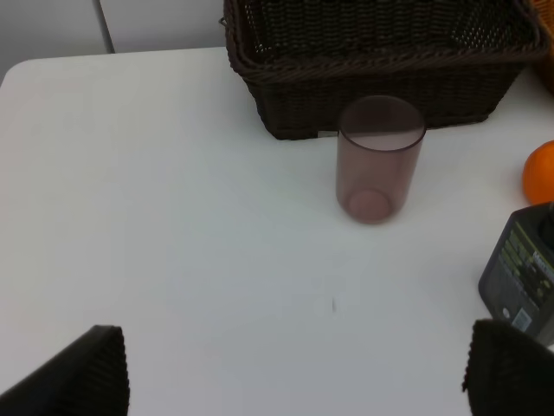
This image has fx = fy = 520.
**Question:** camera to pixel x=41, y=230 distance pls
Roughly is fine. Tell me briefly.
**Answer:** I'd say 488 millimeters.

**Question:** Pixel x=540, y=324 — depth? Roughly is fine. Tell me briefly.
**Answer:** 356 millimeters or so.

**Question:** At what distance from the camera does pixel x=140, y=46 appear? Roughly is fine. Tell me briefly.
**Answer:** Approximately 703 millimeters.

